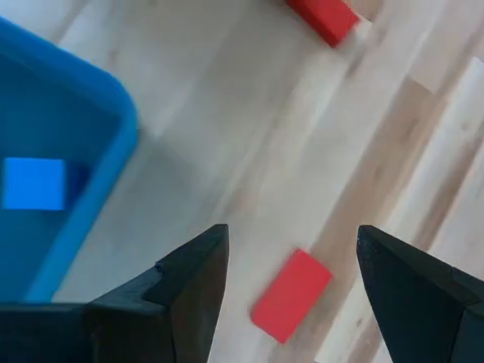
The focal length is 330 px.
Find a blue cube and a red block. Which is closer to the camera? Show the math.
Blue cube: pixel (41, 180), depth ≈ 18.3 cm
Red block: pixel (288, 298), depth ≈ 22.6 cm
Compare the depths: 18.3 < 22.6
Answer: blue cube
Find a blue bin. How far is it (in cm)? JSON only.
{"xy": [46, 107], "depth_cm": 21.2}
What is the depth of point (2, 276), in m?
0.204
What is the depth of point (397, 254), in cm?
8.3
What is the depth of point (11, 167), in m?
0.180
